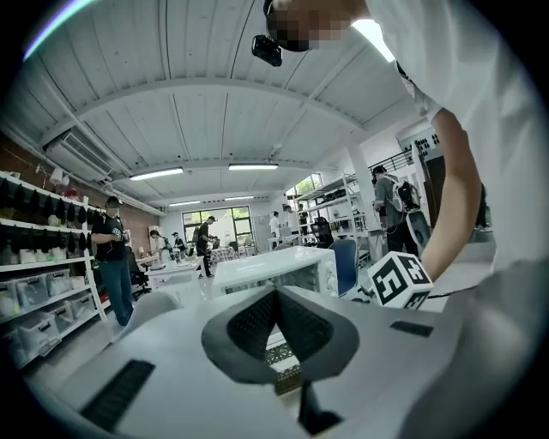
- What is the direct line distance between the surface at (362, 251) and the surface at (363, 174)?
- About 1.79 meters apart.
- What is the distance between the camera and the surface at (224, 115)?
- Roughly 1.69 meters.
- Find the depth of the surface at (284, 104).
- Around 1.65 meters.
- Where along the depth axis is the surface at (362, 251), counting from the camera?
- Maybe 2.65 meters.
- For this image, determine the depth of the surface at (165, 308).
- The depth is 0.49 meters.
- what is distance of the surface at (192, 184) to the camera
- About 3.88 meters from the camera.
